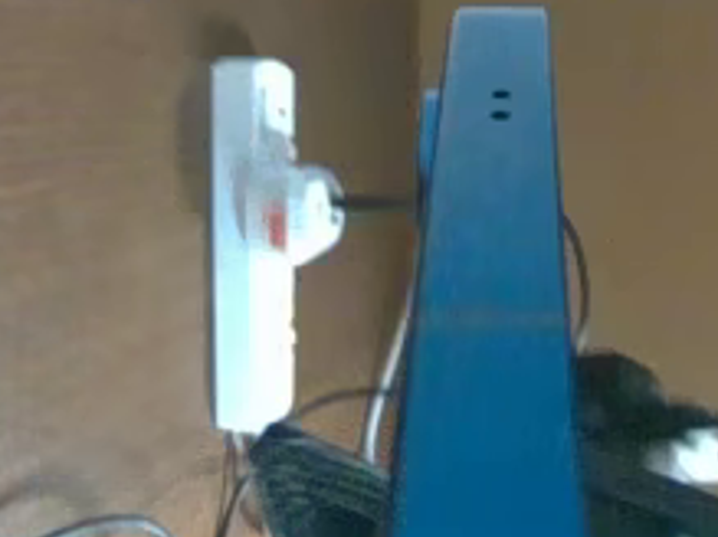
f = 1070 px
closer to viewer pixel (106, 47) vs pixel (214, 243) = pixel (106, 47)
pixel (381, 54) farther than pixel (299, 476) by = 21.2 inches
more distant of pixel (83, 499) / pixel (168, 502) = pixel (168, 502)
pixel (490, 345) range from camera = 3.7 inches
